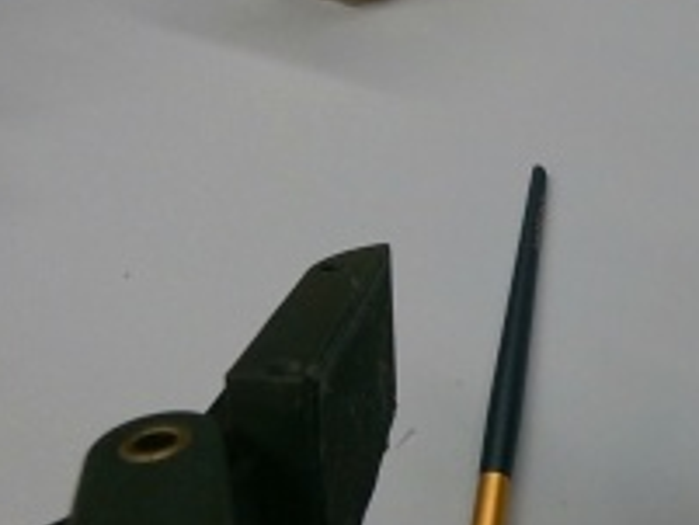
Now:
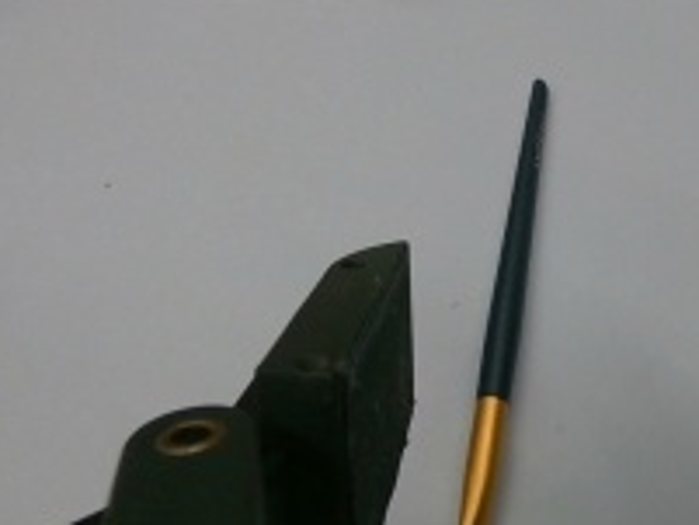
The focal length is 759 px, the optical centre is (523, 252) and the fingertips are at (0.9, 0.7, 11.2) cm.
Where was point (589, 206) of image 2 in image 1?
[589, 285]
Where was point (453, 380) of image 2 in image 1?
[455, 457]
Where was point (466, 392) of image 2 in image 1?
[467, 469]
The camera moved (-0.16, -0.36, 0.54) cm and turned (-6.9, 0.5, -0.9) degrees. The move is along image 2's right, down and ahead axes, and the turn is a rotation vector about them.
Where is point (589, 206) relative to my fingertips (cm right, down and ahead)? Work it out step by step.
In image 1: (589, 285)
Lens distortion: small
Corrected for the turn = (589, 285) rotated by (6.9, -0.5, 0.9) degrees = (583, 194)
Shift in y = 194 - 206 = -12 px
Pixels from centre = 194 - 252 = -58 px
Depth = (focal length * move down - pixels from centre * move ahead) / shift = (759 * (-0.36) - (-58) * 0.54) / (-12) = (-273.24 - (-31.32)) / (-12) = -241.92 / (-12) = 20.2 cm
Right of the camera = (x - centre x) * depth / focal length = (589 - 523) * 20.2 / 759 = 1.8 cm
Down from the camera = (y - centre y) * depth / focal length = (206 - 252) * 20.2 / 759 = -1.2 cm
Offset = (right, down, depth) - fingertips = (1.8, -1.2, 20.2) - (0.9, 0.7, 11.2) = (0.9, -1.9, 9.0) cm
Would closing now pinch that exact spot? no
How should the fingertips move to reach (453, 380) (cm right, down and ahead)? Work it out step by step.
In image 1: (455, 457)
Lens distortion: small
Corrected for the turn = (455, 457) rotated by (6.9, -0.5, 0.9) degrees = (448, 361)
Shift in y = 361 - 380 = -19 px
Pixels from centre = 361 - 252 = 109 px
Depth = (focal length * move down - pixels from centre * move ahead) / shift = (759 * (-0.36) - 109 * 0.54) / (-19) = (-273.24 - 58.86) / (-19) = -332.1 / (-19) = 17.5 cm
Right of the camera = (x - centre x) * depth / focal length = (453 - 523) * 17.5 / 759 = -1.6 cm
Down from the camera = (y - centre y) * depth / focal length = (380 - 252) * 17.5 / 759 = 3.0 cm
Offset = (right, down, depth) - fingertips = (-1.6, 3.0, 17.5) - (0.9, 0.7, 11.2) = (-2.5, 2.3, 6.3) cm
Would closing now pinch that exact spot? no
